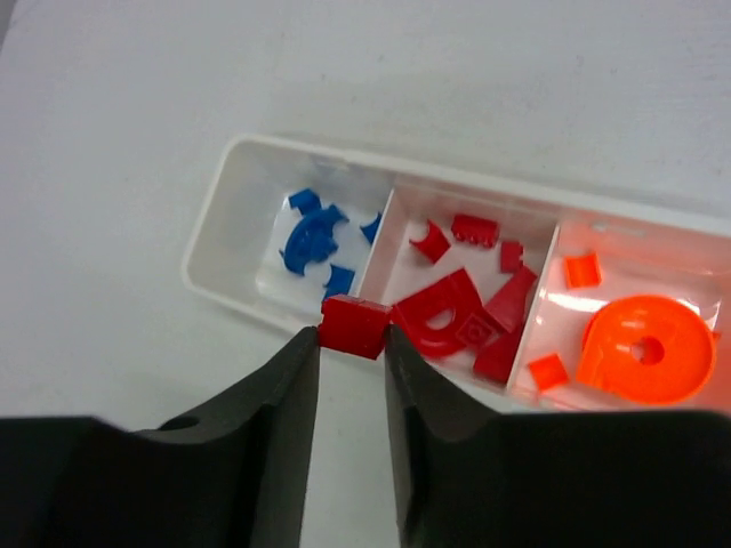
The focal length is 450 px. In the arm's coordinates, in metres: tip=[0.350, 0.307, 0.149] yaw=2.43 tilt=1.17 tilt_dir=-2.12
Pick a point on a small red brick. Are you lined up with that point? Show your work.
Small red brick: pixel (355, 323)
Going straight down, the gripper lands at: (352, 335)
Offset right in the image ≈ 0.004 m
Offset up in the image ≈ 0.003 m
Image right, in the arm's axes = (cos(yaw), sin(yaw)) = (cos(2.43), sin(2.43)) = (-0.757, 0.653)
Image up, in the arm's axes = (-sin(yaw), cos(yaw)) = (-0.653, -0.757)
Move = offset right * image right + offset up * image up = 0.004 * (-0.757, 0.653) + 0.003 * (-0.653, -0.757) = (-0.005, 0.000) m
Goal = tip + move = (0.350, 0.307) + (-0.005, 0.000) = (0.345, 0.307) m
Distance to move = sqrt((-0.005)^2 + 0.000^2) = 0.005 m
Lined up (within 0.02 m)? 0.005 < 0.02, so yes
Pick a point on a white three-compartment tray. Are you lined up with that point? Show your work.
White three-compartment tray: pixel (244, 145)
Going straight down, the gripper lands at: (352, 335)
Offset right in the image ≈ -0.094 m
Offset up in the image ≈ 0.125 m
Image right, in the arm's axes = (cos(yaw), sin(yaw)) = (cos(2.43), sin(2.43)) = (-0.757, 0.653)
Image up, in the arm's axes = (-sin(yaw), cos(yaw)) = (-0.653, -0.757)
Move = offset right * image right + offset up * image up = -0.094 * (-0.757, 0.653) + 0.125 * (-0.653, -0.757) = (-0.010, -0.156) m
Goal = tip + move = (0.350, 0.307) + (-0.010, -0.156) = (0.340, 0.151) m
Distance to move = sqrt((-0.010)^2 + (-0.156)^2) = 0.156 m
Lined up (within 0.02 m)? 0.156 >= 0.02, so no
